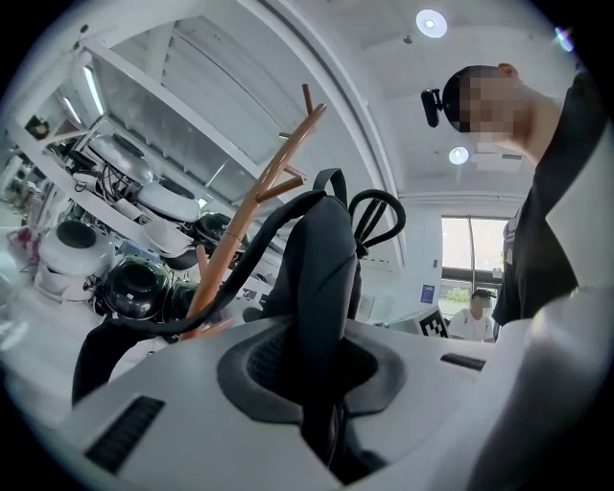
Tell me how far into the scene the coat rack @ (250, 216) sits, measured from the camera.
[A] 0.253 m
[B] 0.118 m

A

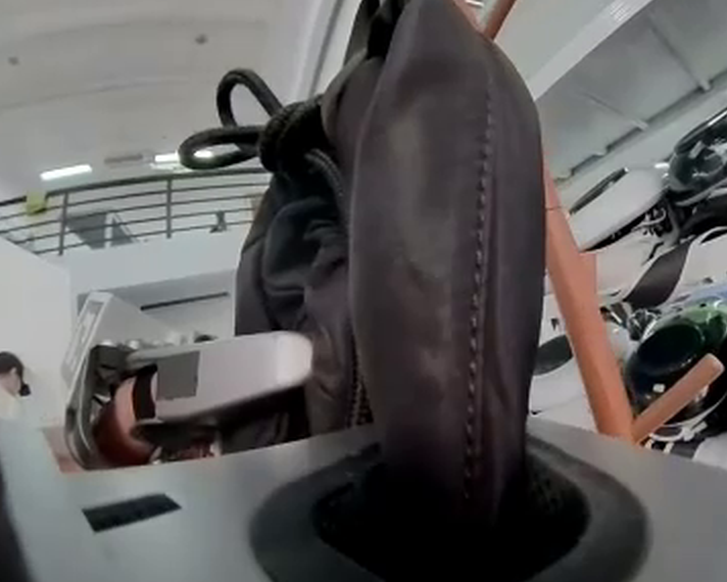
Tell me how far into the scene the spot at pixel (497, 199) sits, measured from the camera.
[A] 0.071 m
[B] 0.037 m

A

